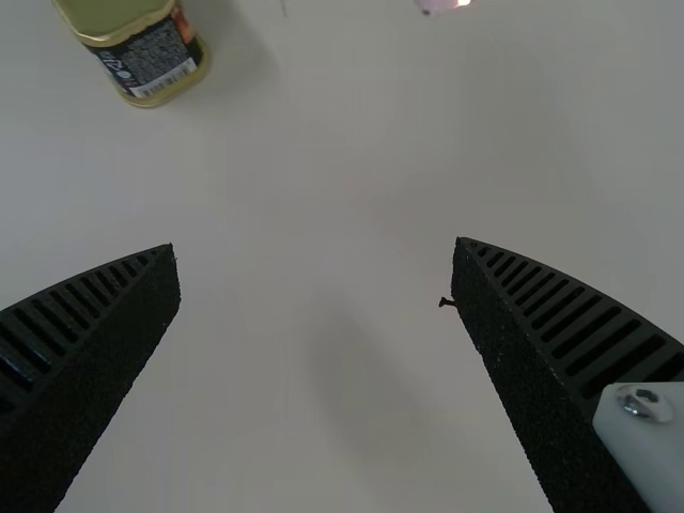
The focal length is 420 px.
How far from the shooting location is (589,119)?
241 mm

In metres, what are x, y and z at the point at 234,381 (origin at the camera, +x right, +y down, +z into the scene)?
(-0.054, 0.062, 0.209)

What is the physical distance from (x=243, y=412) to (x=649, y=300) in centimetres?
21.8

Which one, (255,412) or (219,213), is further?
(219,213)

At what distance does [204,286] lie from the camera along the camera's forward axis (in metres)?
0.219

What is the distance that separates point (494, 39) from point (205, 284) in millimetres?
222

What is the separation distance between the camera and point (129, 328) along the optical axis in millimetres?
97

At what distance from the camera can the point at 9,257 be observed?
222mm

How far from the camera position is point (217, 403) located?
0.207 m

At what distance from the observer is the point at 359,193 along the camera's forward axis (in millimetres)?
231

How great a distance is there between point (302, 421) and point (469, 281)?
129 mm

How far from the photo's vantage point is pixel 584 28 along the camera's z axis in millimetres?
255

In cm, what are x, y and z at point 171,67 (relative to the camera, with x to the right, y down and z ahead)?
(-9.4, -10.3, 22.7)

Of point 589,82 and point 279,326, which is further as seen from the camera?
point 589,82

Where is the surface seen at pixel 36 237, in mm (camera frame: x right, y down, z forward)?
(-165, -10, 224)

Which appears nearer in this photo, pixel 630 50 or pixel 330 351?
pixel 330 351

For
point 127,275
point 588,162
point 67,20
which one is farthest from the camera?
point 588,162

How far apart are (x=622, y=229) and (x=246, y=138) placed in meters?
0.214

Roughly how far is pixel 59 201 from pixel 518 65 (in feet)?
0.902

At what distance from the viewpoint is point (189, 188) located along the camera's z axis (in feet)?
0.758

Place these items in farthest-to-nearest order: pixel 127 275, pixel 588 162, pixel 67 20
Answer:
pixel 588 162, pixel 67 20, pixel 127 275

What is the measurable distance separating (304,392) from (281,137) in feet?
0.457

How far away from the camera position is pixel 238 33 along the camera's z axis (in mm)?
253
